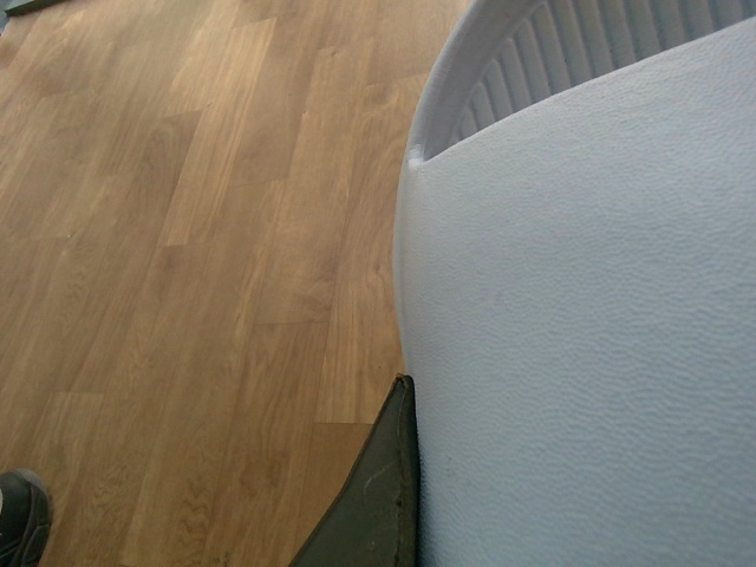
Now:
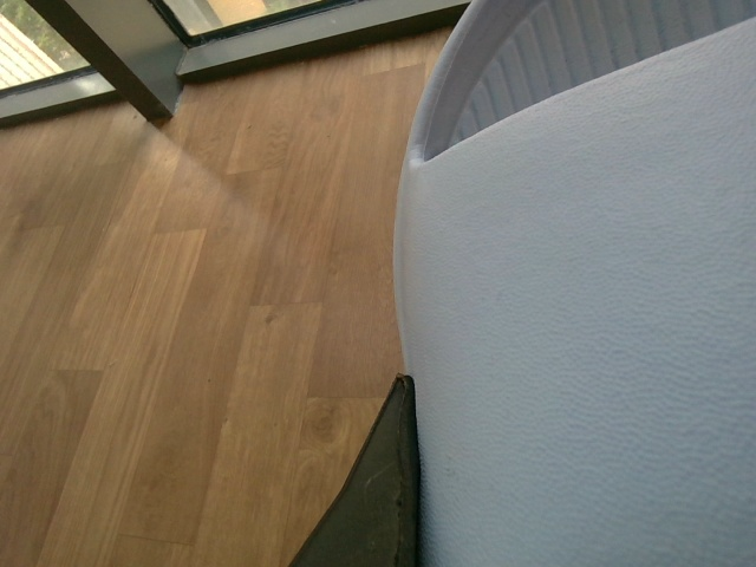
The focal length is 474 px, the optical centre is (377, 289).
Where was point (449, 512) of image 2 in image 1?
on the gripper
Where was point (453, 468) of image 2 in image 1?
on the gripper
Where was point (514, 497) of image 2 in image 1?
on the gripper
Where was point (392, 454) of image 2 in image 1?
on the gripper
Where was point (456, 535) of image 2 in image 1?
on the gripper
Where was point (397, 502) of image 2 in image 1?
on the gripper
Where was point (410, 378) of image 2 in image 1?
on the gripper
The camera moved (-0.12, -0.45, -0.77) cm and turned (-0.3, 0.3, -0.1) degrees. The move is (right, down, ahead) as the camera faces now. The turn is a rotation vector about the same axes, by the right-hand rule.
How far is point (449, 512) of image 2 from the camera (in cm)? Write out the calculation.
Match in image 1: it moves with the camera, so can't triangulate
Estimated depth ≈ 6.8 cm
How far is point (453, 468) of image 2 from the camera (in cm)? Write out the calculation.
Match in image 1: it moves with the camera, so can't triangulate
Estimated depth ≈ 6.8 cm
